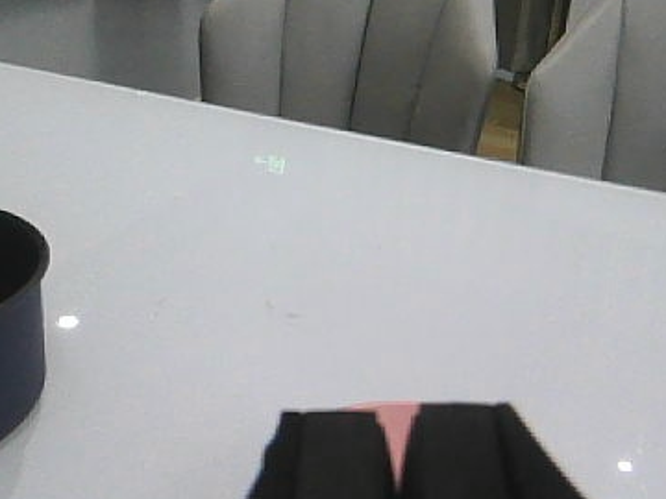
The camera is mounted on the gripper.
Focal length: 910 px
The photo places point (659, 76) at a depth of 1.269m.
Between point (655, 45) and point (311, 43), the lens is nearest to point (655, 45).
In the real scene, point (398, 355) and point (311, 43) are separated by 0.963m, point to point.
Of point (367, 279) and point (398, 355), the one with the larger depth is point (367, 279).
